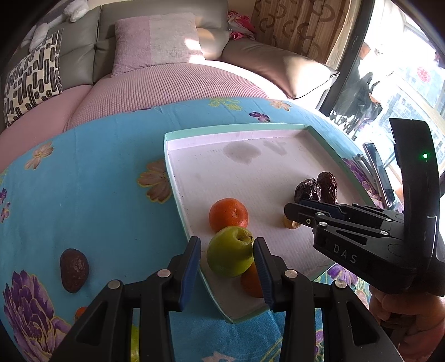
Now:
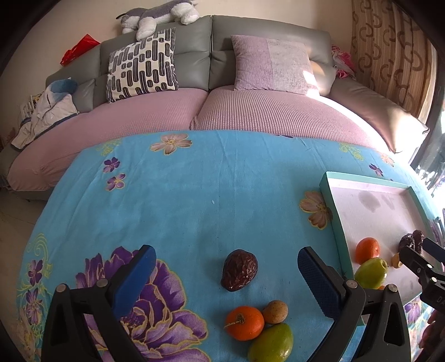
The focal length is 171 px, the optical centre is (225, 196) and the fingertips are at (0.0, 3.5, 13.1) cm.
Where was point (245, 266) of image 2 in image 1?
[68, 266]
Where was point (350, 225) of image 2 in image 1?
[206, 188]
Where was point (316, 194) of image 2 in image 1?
[162, 162]
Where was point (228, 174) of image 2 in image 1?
[75, 170]
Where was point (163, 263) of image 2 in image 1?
[35, 276]
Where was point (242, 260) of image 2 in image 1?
[65, 260]
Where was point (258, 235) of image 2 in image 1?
[93, 227]
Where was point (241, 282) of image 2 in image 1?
[73, 282]
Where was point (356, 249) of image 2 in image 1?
[209, 217]
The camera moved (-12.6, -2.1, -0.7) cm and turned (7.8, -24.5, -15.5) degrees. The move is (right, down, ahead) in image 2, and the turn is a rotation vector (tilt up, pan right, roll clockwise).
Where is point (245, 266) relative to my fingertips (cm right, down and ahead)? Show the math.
Same point in image 1: (68, 266)
Lens distortion: too large to triangulate
Depth by eye ≈ 15.6 cm
Right of the camera ≈ 2.0 cm
Down from the camera ≈ 6.9 cm
Offset = (right, down, depth) − fingertips = (2.0, 6.9, 15.6) − (0.0, 3.5, 13.1) = (2.0, 3.4, 2.5) cm
Would closing now pinch that exact spot? no
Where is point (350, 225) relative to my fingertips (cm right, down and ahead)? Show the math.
Same point in image 1: (206, 188)
Lens distortion: too large to triangulate
Depth by eye ≈ 20.6 cm
Right of the camera ≈ 19.0 cm
Down from the camera ≈ 4.4 cm
Offset = (right, down, depth) − fingertips = (19.0, 4.4, 20.6) − (0.0, 3.5, 13.1) = (19.0, 0.9, 7.5) cm
Would closing now pinch that exact spot? no
